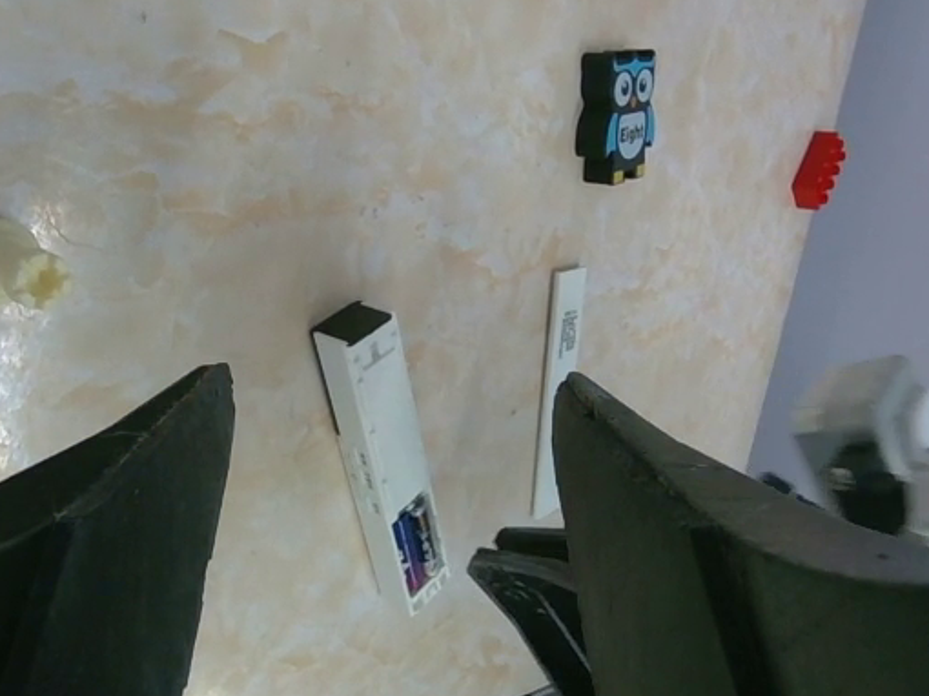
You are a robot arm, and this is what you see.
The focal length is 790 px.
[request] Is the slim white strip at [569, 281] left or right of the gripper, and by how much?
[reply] Maybe 10.2 cm to the right.
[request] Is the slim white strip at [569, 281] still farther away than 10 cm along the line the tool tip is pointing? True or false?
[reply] true
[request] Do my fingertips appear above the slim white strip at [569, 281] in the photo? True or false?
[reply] False.
